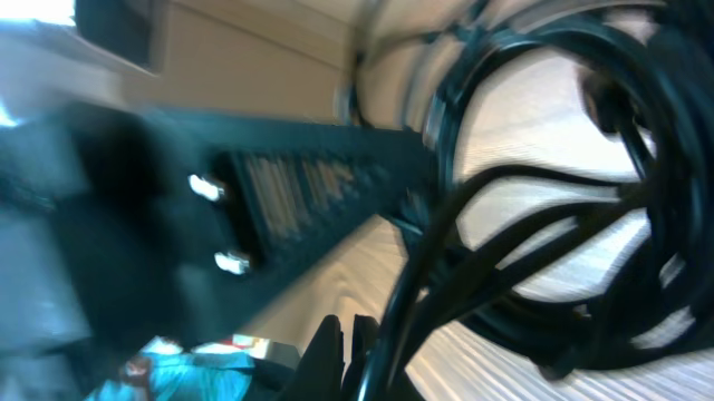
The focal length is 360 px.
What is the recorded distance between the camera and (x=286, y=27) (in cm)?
82.6

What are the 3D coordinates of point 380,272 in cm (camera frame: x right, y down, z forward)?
(4.2, 11.1, 55.3)

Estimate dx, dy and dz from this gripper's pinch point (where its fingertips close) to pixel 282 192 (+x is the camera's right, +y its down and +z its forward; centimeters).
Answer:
(-1.9, -3.7, 0.3)

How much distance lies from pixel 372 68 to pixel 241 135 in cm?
85.4

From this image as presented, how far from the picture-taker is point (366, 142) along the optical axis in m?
0.105

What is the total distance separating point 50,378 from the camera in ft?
0.238

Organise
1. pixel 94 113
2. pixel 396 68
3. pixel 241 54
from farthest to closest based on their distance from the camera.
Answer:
pixel 241 54 > pixel 396 68 > pixel 94 113

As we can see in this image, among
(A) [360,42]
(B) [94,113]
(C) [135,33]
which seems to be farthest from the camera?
(A) [360,42]

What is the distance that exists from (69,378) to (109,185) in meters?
0.041

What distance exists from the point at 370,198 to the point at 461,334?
0.966 feet

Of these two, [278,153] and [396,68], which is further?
[396,68]

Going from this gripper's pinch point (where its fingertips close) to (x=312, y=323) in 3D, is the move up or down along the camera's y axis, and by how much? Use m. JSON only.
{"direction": "down", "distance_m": 0.247}

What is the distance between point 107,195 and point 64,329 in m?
0.030

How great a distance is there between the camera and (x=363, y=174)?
0.342 feet

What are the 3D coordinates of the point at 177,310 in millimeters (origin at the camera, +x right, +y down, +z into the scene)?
(-44, 28, 91)

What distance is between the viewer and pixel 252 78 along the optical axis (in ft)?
2.674

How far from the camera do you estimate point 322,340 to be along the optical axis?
0.251ft

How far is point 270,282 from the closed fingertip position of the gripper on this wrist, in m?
0.025

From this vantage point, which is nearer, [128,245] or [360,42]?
[128,245]

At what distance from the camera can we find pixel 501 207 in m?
0.341

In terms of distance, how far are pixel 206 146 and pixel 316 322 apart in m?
0.761

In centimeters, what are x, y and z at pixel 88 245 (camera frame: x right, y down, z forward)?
(-5.9, 1.0, 8.1)

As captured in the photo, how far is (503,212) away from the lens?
33.6cm

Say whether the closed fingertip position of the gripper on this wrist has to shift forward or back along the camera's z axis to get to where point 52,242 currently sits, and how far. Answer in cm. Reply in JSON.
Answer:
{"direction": "back", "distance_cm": 2.0}

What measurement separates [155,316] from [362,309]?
1.713 ft

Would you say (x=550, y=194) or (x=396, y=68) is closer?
(x=550, y=194)

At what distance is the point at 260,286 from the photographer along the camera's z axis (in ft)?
0.316
